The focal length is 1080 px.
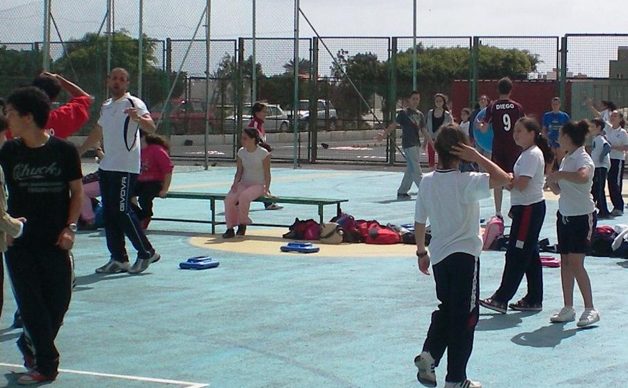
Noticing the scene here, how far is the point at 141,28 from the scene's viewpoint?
24079mm

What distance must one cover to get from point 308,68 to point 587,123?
69.1ft

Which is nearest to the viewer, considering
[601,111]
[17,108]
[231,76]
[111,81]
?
[17,108]

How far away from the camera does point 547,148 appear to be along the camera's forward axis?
9721 mm

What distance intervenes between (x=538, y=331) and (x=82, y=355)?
11.3ft

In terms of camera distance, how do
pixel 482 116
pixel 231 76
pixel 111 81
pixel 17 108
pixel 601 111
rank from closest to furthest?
pixel 17 108
pixel 111 81
pixel 482 116
pixel 601 111
pixel 231 76

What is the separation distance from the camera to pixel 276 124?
32.5 metres

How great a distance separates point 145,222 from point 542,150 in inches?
239

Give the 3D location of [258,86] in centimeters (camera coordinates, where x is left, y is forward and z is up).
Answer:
(156, 3050, 305)

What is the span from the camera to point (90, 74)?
27738 millimetres

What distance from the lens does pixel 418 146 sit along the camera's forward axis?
19316mm

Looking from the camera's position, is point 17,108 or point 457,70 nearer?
point 17,108

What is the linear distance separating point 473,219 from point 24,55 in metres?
22.0

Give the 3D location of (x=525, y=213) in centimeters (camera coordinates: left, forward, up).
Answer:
(-178, 904, -16)

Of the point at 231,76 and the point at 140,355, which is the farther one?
the point at 231,76

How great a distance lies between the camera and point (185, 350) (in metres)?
7.59

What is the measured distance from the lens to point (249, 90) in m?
30.2

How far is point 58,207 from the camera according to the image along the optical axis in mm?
6849

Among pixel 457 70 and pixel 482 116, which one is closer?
pixel 482 116

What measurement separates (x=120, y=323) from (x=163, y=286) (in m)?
1.81

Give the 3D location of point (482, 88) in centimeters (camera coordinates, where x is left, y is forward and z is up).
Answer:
(-541, 3463, 338)

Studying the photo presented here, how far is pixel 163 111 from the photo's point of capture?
83.3ft

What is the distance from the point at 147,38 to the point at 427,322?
1742 cm
